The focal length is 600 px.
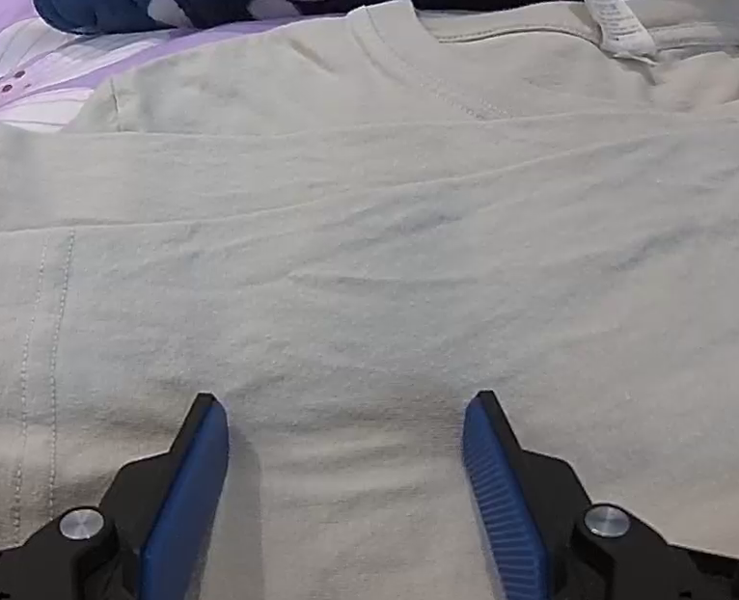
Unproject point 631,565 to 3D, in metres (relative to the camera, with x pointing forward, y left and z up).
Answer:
(0.068, -0.035, -0.035)

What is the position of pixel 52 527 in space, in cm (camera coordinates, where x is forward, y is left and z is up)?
(7.2, 4.5, -3.3)

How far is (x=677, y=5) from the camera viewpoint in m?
0.199

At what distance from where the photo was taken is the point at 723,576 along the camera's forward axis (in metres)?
0.070

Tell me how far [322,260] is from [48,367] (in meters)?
0.068

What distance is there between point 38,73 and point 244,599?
27.7cm

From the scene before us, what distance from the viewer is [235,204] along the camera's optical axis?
0.155 metres

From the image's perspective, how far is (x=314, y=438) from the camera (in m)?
0.115

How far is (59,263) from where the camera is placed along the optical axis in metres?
0.134

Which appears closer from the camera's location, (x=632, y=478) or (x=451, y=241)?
(x=632, y=478)

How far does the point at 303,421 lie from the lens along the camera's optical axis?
0.117 metres

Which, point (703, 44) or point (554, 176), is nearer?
point (554, 176)

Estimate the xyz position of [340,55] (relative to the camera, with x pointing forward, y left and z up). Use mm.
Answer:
(202, 10, 88)

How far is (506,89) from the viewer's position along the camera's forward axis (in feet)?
0.607

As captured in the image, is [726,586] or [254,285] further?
[254,285]

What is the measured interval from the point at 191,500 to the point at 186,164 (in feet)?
0.355

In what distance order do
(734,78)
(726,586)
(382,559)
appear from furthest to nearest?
(734,78)
(382,559)
(726,586)

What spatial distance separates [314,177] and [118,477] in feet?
0.335

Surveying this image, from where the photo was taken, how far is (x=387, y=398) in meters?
0.120

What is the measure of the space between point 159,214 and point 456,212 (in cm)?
7.8

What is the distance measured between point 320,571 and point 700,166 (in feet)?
0.511

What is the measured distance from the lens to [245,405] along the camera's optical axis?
117mm

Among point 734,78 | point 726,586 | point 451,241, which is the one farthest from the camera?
point 734,78
